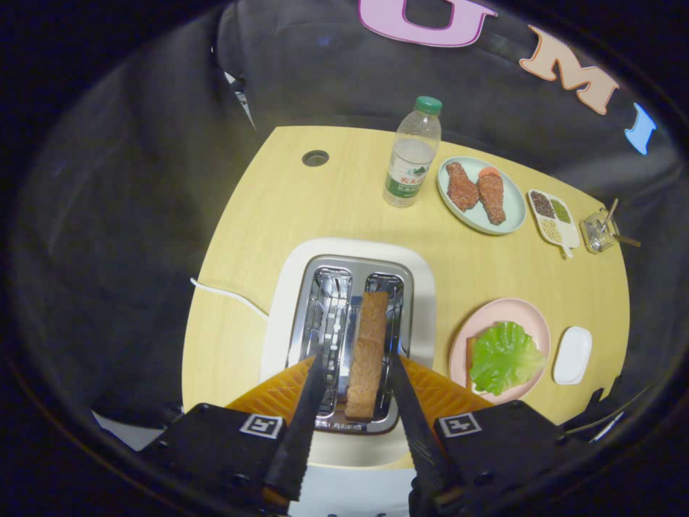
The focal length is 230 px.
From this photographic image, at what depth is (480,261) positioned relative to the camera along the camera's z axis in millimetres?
363

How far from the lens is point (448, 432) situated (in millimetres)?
51

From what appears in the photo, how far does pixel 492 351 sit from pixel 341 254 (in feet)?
0.937

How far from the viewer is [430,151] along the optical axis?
27.3cm

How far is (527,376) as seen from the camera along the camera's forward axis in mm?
244

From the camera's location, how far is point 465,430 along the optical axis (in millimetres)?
49

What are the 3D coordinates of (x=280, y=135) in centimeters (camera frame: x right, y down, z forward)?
(-17.2, -36.8, 52.1)

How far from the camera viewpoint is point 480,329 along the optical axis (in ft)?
0.982

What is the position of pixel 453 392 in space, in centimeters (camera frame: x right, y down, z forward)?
(5.0, 7.2, 8.5)

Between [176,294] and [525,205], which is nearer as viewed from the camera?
[525,205]

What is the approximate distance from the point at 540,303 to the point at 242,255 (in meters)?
0.554

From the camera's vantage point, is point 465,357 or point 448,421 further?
point 465,357

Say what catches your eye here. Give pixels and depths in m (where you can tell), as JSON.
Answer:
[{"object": "small wire basket", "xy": [599, 231]}, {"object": "wooden table", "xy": [330, 201], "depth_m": 0.416}, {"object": "small white tray", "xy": [573, 355]}, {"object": "pale blue plate", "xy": [513, 215], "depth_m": 0.393}, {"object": "white cord", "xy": [226, 296]}, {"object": "pink plate", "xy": [499, 310], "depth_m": 0.305}]

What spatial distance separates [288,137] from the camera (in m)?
0.514

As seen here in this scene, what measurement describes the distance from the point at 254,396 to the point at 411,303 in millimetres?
125

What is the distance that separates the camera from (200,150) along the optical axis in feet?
1.508

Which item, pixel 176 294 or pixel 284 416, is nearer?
pixel 284 416

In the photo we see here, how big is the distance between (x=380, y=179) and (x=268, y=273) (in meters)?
0.294
